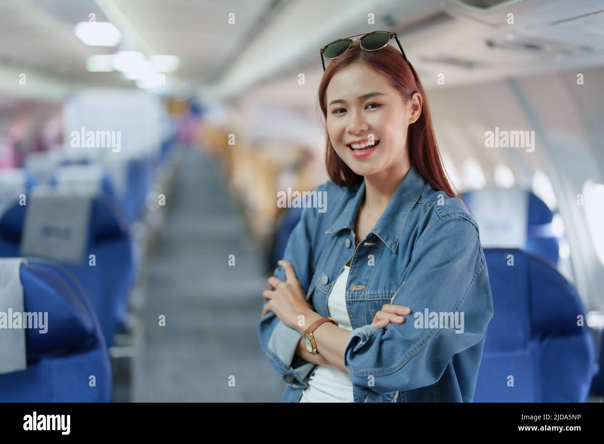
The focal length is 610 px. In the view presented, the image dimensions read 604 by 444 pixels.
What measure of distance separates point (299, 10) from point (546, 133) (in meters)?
1.83

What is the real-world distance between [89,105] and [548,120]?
1068 cm

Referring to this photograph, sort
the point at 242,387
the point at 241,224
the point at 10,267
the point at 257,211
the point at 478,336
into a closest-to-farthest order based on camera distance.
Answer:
1. the point at 478,336
2. the point at 10,267
3. the point at 242,387
4. the point at 257,211
5. the point at 241,224

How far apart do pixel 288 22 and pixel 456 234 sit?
12.1 ft

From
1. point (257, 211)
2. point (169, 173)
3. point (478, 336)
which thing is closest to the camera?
point (478, 336)

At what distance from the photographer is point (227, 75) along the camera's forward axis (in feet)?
33.1

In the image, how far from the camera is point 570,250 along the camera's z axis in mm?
3764

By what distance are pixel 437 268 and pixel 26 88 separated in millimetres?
9038

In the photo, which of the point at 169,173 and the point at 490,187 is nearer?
the point at 490,187

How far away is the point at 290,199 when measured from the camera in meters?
5.25

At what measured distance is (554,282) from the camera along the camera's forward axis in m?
2.01

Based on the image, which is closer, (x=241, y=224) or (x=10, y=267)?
(x=10, y=267)

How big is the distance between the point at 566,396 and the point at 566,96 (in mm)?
1923

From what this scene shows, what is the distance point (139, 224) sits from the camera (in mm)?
6156

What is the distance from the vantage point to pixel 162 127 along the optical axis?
2059 cm

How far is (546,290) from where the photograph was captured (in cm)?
202

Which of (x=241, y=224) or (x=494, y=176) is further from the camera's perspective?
(x=241, y=224)

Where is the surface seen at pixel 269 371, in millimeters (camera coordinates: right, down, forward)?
(-249, 1137, 4613)

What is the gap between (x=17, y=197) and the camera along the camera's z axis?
117 inches

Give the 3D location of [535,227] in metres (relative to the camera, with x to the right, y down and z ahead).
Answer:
(1.18, 0.03, 3.07)

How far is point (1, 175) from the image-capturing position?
4.68 metres

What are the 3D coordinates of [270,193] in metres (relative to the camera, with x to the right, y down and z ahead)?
(-0.42, -0.38, 8.02)

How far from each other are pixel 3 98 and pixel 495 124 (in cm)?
774
